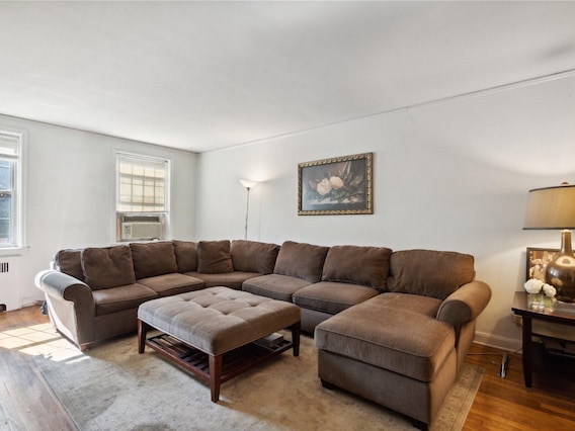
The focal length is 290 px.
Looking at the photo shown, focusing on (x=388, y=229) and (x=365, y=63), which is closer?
(x=365, y=63)

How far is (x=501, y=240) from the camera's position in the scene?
8.57 feet

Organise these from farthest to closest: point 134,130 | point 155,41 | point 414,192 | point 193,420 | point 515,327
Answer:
1. point 134,130
2. point 414,192
3. point 515,327
4. point 155,41
5. point 193,420

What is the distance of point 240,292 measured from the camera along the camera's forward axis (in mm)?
2829

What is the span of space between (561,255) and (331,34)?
227cm

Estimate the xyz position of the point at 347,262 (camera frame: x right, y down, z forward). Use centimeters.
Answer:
(65, 51, 314)

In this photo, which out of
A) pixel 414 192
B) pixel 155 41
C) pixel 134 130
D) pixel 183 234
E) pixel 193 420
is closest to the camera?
pixel 193 420

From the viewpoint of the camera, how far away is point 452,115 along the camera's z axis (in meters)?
2.87

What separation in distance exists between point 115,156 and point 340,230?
3.60 m

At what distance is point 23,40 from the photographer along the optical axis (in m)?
2.04

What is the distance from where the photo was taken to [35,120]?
3758 mm

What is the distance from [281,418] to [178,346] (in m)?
1.10

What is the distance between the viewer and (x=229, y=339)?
1898mm

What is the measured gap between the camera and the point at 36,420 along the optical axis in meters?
1.69

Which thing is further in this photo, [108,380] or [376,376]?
[108,380]

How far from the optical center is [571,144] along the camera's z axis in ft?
7.68

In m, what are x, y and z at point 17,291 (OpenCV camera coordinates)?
(-3.34, 0.95, 3.65)

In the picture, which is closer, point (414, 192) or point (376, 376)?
point (376, 376)

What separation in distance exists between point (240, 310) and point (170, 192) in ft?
11.8

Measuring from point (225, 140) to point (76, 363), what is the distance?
3371 millimetres

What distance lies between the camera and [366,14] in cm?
172

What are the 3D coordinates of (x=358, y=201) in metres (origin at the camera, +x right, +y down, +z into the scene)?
(0.87, -0.17, 3.50)

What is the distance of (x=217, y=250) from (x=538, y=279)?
3393 mm
